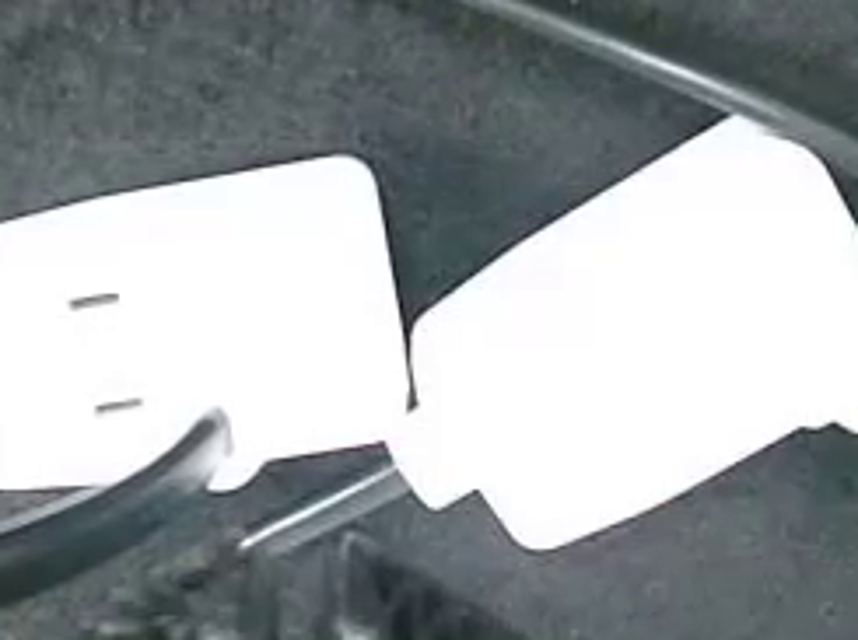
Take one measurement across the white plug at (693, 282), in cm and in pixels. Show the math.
Actual size ≈ 3.6 cm
Endpoints: (672, 151), (724, 468)
Apparent size = √((724 − 672)² + (468 − 151)²) = 321 px
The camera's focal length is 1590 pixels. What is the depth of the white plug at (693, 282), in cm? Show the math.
Depth = focal length × actual size / apparent size = 1590 × 3.6 / 321 = 17.8 cm
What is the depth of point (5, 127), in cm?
17.9
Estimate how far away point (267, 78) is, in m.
0.177
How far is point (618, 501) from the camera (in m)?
0.176
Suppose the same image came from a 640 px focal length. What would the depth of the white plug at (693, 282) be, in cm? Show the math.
Depth = focal length × actual size / apparent size = 640 × 3.6 / 321 = 7.2 cm
